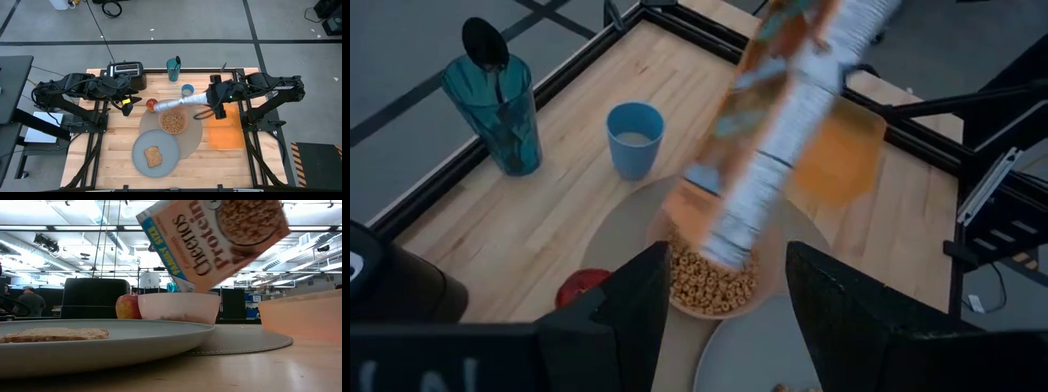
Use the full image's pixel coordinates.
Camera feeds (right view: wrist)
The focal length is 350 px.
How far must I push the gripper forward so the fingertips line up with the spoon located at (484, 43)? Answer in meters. The forward offset of the spoon located at (484, 43) from the gripper's fingertips along the gripper's pointing direction is 0.319 meters.
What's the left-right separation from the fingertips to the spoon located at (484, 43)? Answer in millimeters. To be in line with the spoon located at (484, 43), the fingertips should slide 248 millimeters left.
